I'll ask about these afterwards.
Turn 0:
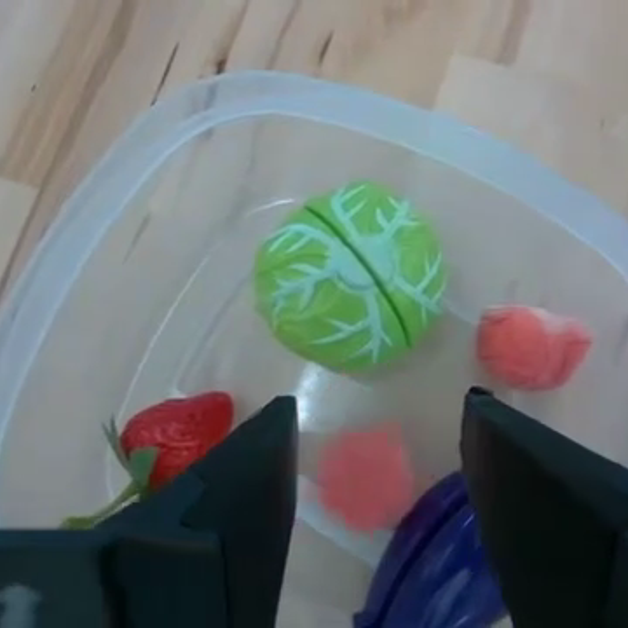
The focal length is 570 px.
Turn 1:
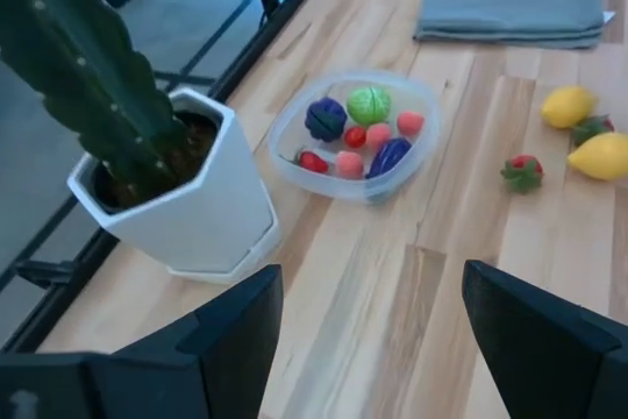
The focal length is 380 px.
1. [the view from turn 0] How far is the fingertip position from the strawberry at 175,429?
That's about 7.0 centimeters.
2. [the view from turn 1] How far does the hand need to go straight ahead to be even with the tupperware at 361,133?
Close to 33.4 centimeters.
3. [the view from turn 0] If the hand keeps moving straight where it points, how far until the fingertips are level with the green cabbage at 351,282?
3.7 centimeters or so.
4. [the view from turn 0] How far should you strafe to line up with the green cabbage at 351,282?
Probably 0.3 centimeters left.
